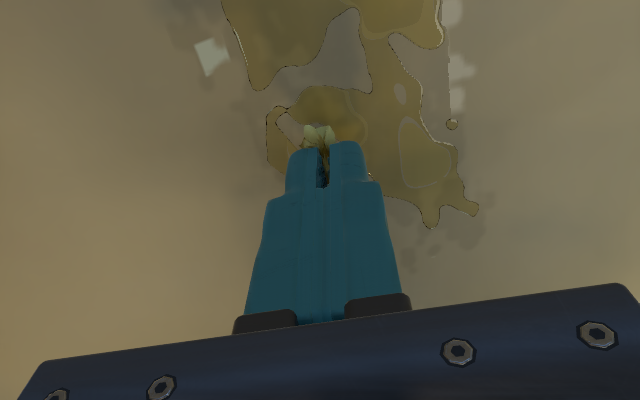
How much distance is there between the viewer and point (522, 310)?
6.2 centimetres

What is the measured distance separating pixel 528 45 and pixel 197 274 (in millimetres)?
177

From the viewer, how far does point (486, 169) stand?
0.183m

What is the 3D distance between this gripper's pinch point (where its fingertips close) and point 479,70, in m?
0.069

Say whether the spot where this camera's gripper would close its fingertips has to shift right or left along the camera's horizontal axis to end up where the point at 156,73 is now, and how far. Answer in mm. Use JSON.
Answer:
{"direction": "left", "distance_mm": 66}

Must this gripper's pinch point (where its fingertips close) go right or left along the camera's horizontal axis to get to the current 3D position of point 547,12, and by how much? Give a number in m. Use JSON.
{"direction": "right", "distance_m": 0.075}

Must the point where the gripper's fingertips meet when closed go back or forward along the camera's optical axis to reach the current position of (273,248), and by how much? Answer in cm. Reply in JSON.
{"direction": "back", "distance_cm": 5.1}

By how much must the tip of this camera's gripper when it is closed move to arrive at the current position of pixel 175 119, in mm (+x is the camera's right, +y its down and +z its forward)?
(-62, -25, 19)

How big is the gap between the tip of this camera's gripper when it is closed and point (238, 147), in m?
0.048

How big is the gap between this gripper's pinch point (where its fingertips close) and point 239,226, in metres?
0.066

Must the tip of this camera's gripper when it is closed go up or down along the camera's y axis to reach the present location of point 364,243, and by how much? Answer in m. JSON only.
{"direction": "down", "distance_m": 0.017}

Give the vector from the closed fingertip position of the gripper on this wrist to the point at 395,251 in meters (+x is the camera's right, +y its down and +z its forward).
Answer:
(0.032, 0.032, 0.055)

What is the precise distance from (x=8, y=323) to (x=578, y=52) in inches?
12.00

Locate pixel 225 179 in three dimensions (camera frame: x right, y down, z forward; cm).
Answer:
(-4.1, -0.9, 18.7)

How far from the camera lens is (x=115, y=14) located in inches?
5.96

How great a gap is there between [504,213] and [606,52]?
0.243ft

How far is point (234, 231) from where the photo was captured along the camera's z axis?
203mm

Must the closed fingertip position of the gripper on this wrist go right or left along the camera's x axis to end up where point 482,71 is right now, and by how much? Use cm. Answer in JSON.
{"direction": "right", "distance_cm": 5.6}

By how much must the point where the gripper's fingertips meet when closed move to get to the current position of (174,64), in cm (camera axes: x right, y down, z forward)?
(-5.8, -4.3, 0.7)

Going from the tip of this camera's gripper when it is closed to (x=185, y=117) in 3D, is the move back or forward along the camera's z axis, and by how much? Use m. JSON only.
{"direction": "forward", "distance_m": 0.019}
